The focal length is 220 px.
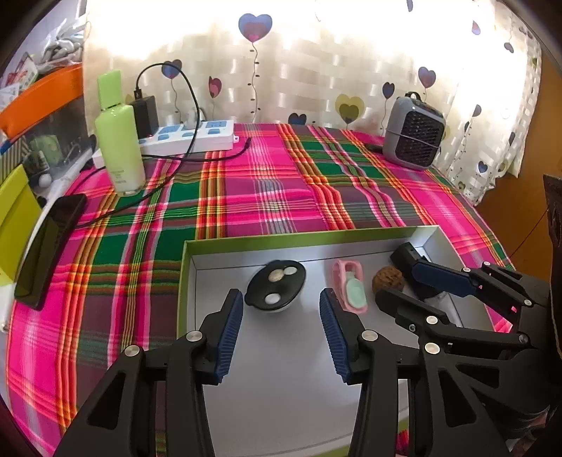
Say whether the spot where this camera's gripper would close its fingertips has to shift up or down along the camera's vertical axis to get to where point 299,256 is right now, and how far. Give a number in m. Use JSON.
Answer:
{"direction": "up", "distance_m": 0.021}

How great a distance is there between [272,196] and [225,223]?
63 millimetres

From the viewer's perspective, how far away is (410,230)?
177 millimetres

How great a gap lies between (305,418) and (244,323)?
7.8 cm

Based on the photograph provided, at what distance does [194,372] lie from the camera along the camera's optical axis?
60 millimetres

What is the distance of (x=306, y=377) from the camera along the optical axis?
0.12 metres

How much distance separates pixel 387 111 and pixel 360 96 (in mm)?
80

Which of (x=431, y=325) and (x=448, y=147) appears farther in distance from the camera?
(x=448, y=147)

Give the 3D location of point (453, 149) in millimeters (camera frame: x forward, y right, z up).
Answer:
(497, 570, 294)

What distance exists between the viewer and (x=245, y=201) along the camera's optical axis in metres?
0.22

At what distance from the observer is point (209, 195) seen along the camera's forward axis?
0.22m

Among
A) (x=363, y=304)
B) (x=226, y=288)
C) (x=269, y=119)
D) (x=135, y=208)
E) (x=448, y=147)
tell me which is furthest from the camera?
(x=448, y=147)

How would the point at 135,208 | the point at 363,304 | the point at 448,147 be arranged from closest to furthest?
1. the point at 363,304
2. the point at 135,208
3. the point at 448,147

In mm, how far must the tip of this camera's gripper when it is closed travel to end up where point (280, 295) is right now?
3

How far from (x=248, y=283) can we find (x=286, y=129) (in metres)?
0.33

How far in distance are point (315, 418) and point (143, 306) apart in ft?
0.48

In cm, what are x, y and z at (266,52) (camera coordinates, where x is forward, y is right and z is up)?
(29.4, -2.8, 35.0)

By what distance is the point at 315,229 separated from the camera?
207 millimetres

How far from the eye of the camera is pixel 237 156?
28.7 centimetres

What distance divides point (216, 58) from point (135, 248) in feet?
1.24

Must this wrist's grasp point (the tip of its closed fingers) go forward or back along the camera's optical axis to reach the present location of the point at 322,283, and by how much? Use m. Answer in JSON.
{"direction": "forward", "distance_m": 0.037}

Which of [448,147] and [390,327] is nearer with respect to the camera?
[390,327]

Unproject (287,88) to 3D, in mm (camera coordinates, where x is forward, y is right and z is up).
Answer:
(365, 14, 309)

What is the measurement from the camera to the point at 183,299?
0.12 metres

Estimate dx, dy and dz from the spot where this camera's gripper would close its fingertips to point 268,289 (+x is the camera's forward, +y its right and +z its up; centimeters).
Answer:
(1.0, -0.8, 0.1)

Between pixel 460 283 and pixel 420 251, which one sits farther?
pixel 420 251

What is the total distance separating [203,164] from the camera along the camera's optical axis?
265mm
